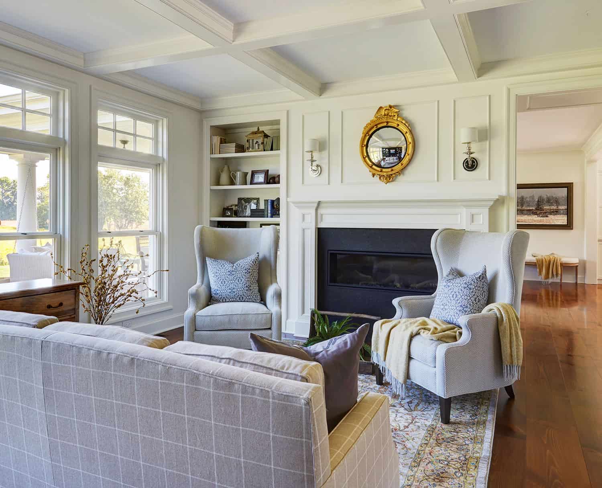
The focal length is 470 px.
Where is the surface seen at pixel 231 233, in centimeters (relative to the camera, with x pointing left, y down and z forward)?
(64, -10, 434)

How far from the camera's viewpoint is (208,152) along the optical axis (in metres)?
5.50

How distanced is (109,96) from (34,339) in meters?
3.49

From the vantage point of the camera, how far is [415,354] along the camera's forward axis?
2.91 metres

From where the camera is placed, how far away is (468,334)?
8.98 ft

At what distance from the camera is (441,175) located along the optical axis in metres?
4.39

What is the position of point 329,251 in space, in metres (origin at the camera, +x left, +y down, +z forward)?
(-0.30, 0.08, 4.91)

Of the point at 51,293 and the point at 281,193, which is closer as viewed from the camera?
the point at 51,293

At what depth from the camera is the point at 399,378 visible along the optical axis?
2.97 metres

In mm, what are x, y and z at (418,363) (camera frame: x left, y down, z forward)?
(-723, 732, 2896)

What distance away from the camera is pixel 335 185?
4836 mm

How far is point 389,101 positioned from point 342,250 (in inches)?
60.4

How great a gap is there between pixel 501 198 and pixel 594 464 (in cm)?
239

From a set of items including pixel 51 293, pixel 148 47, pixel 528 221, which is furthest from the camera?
pixel 528 221

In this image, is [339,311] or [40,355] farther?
[339,311]

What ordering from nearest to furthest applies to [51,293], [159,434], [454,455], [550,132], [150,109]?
[159,434]
[454,455]
[51,293]
[150,109]
[550,132]

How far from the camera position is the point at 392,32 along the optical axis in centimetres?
338

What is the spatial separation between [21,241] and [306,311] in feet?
8.78

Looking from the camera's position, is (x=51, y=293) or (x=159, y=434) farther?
(x=51, y=293)

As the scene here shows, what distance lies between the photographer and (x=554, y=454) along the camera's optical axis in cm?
236

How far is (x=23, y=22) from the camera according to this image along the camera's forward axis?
325cm

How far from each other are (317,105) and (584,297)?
5448 millimetres

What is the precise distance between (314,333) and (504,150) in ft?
7.75
